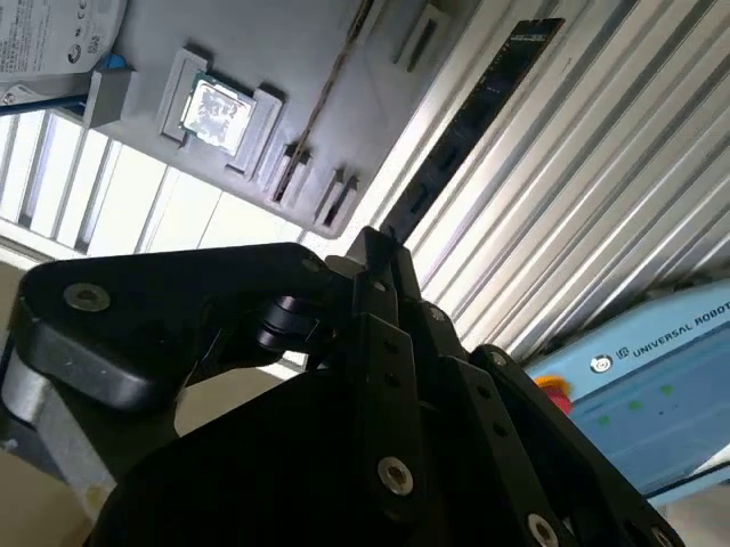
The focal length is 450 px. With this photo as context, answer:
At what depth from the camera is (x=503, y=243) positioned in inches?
13.24

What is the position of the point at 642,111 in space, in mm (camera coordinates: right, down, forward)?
(184, -107, 295)

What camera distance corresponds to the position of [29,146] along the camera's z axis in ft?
0.963

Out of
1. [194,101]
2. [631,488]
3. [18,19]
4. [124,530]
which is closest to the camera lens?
[124,530]

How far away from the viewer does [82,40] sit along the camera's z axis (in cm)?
22.1

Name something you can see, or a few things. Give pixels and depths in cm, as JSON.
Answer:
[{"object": "ram", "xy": [472, 119], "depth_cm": 14.0}]

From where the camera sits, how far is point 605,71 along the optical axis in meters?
0.283

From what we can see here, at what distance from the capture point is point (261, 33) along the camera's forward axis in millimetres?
260

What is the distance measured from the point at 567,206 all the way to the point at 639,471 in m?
0.271

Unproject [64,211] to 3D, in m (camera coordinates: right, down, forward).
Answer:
(-0.211, -0.043, 0.314)

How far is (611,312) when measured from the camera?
36.9 cm

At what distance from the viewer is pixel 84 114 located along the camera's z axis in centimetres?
24.5

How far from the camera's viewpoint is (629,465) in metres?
0.409

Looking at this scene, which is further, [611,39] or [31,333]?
[611,39]

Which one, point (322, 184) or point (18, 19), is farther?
point (322, 184)

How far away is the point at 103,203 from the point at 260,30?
0.532 feet

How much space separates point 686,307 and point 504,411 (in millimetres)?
322

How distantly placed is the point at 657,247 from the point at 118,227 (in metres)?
0.401
